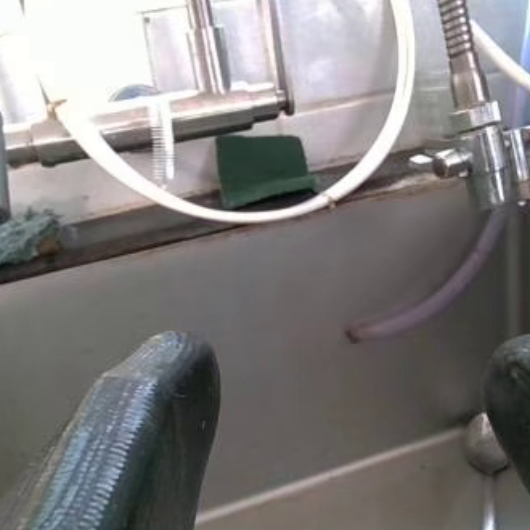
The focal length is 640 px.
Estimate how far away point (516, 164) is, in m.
0.332
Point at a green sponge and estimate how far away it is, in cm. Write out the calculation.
Position in the image: (259, 166)
Edge pixels: (218, 175), (304, 154)
Size in the image = √((304 - 218)² + (175 - 154)²) = 89 px
Physical size ≈ 6.2 cm
Depth = focal length · physical size / size in the image = 640 · 6.2 / 89 = 44.6 cm
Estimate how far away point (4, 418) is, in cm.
40.2
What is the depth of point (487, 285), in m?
0.480
